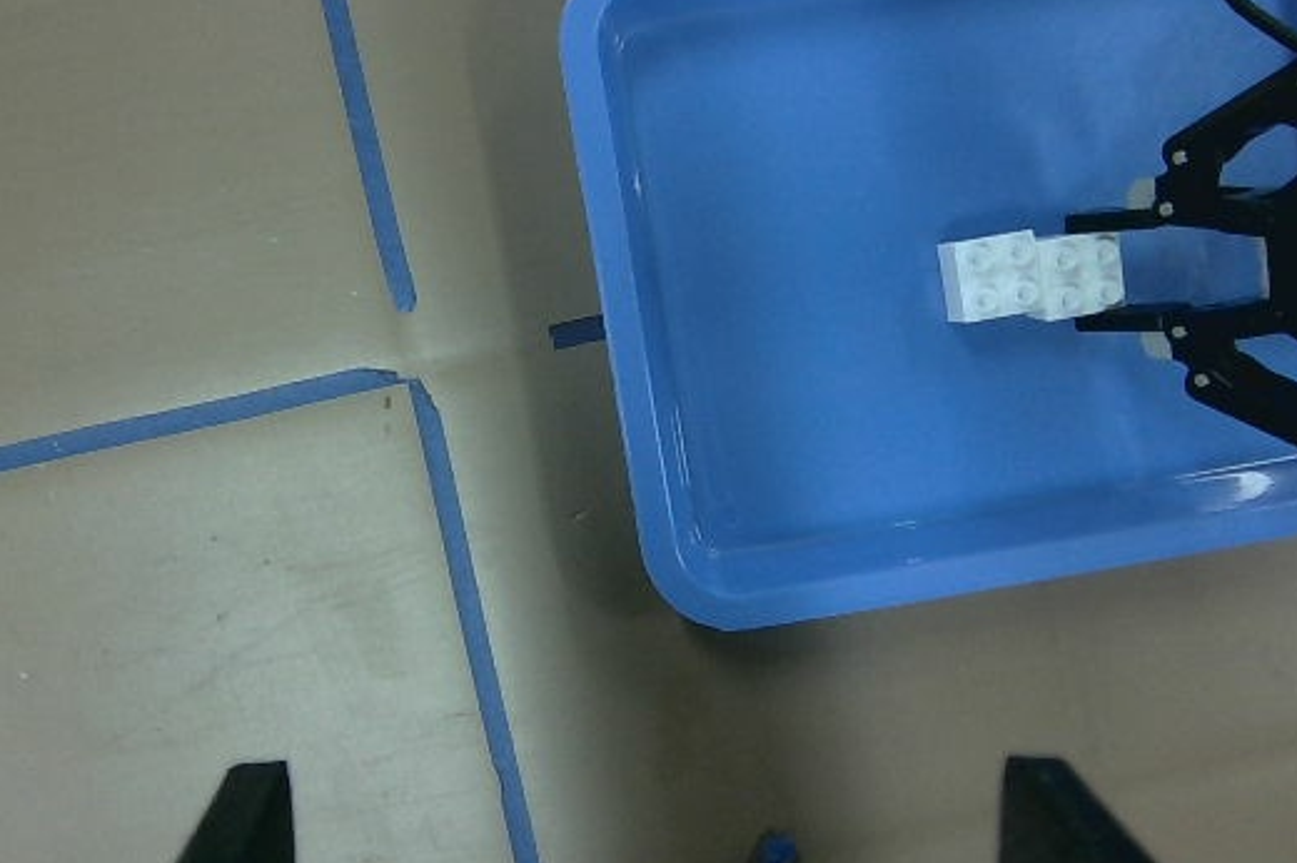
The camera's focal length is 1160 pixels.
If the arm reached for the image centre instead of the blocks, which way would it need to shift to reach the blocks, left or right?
right
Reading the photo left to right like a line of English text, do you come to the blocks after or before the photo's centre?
after
